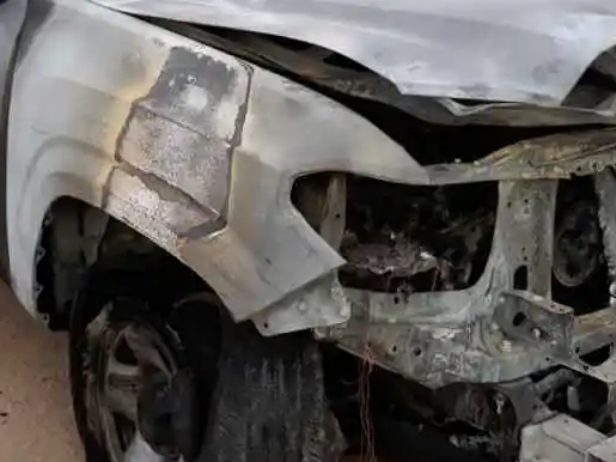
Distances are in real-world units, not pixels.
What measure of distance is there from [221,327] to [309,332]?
0.67 ft

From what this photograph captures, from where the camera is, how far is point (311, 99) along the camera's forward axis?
2.58 meters

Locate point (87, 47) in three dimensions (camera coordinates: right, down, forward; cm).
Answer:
(-55, -46, 305)

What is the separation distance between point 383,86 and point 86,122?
793 mm

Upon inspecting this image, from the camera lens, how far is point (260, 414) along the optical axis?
113 inches

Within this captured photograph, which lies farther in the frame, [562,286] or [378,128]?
[562,286]

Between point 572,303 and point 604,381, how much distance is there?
333mm

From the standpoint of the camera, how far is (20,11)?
130 inches

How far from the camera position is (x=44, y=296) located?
11.1ft

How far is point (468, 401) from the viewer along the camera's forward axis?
2878 millimetres

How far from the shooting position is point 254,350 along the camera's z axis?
9.24 ft

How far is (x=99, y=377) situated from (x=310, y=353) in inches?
27.6

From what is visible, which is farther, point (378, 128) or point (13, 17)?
point (13, 17)

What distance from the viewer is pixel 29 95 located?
321cm

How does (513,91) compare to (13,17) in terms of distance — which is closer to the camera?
(513,91)

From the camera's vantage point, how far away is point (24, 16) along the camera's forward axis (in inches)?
129

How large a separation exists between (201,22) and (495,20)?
2.24 ft

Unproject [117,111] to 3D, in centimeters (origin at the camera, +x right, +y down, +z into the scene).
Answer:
(-45, -28, 291)

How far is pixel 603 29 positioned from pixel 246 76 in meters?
0.76

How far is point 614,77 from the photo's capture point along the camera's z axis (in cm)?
268

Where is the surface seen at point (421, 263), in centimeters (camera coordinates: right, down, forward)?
(25, 7, 273)
